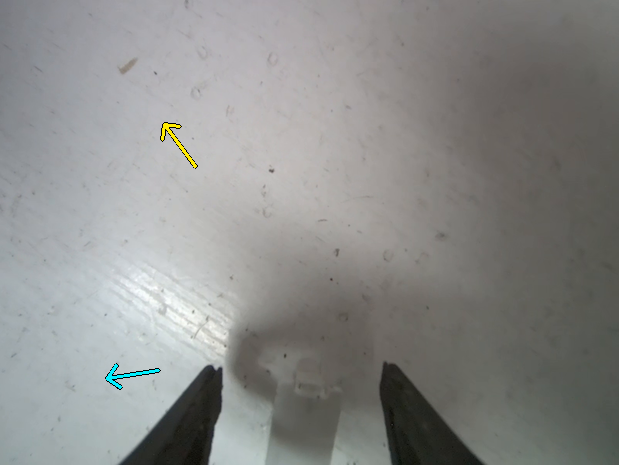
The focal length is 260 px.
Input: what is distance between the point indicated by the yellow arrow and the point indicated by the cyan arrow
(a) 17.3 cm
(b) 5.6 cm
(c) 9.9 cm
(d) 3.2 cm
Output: (c) 9.9 cm
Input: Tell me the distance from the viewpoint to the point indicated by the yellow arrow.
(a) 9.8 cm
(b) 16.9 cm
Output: (a) 9.8 cm
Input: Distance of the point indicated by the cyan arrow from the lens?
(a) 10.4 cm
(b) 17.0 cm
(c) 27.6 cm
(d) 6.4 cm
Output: (a) 10.4 cm
